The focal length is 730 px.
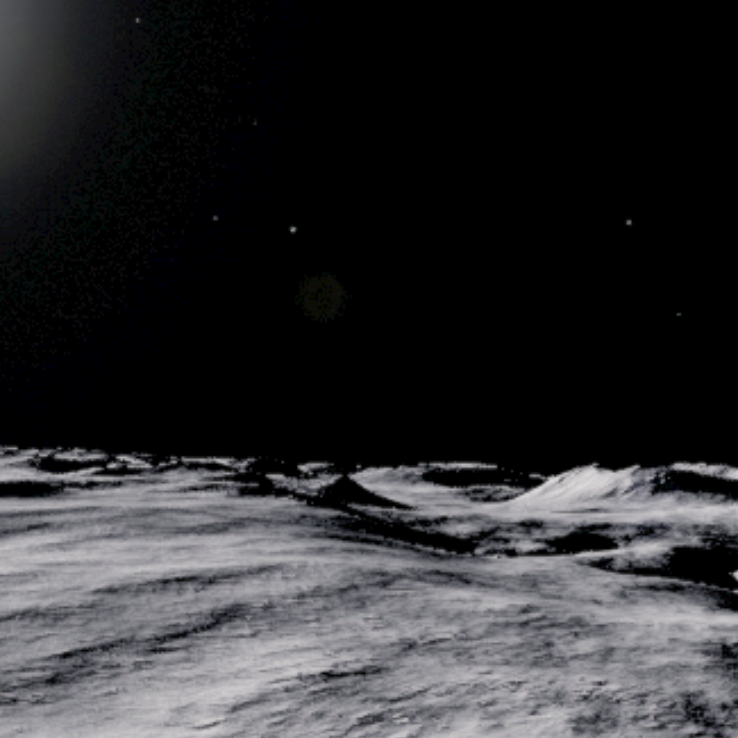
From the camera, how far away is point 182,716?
1729 inches

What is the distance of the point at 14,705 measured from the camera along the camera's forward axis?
4717 cm

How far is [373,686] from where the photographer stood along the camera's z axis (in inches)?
1852

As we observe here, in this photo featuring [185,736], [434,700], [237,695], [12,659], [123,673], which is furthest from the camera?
[12,659]

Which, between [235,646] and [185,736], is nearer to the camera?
[185,736]

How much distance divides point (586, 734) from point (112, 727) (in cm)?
2658

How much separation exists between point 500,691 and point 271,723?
46.7ft

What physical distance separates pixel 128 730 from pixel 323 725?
11.0m

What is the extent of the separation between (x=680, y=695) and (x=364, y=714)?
20.3m

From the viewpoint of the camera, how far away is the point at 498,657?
5281 centimetres

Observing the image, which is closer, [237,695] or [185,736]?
[185,736]

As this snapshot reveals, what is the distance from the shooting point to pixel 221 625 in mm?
64314

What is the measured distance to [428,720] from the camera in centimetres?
3999

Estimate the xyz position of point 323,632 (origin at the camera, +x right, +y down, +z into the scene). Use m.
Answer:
(-3.36, 22.71, 61.30)

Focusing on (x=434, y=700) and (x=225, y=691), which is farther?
(x=225, y=691)

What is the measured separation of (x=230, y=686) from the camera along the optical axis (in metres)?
48.8

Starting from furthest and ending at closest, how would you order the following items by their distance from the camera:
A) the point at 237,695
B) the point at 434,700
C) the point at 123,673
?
the point at 123,673, the point at 237,695, the point at 434,700

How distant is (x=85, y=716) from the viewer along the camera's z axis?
1769 inches

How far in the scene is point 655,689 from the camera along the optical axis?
45.2 meters

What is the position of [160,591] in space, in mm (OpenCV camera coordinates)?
(-20741, 23650, 77485)

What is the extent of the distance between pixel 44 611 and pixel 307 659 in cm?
2967

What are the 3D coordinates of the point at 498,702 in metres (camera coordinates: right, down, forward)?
(8.06, 20.65, 42.73)

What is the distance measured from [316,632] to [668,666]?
28.4 metres
